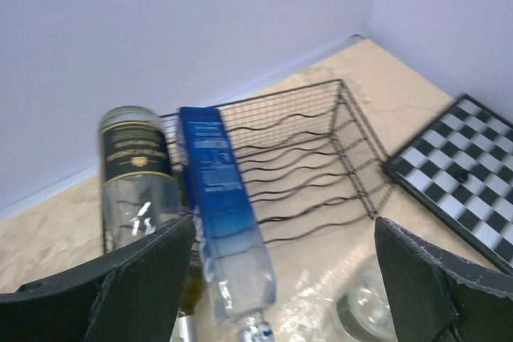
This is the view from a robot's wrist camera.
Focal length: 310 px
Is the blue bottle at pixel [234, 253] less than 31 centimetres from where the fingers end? yep
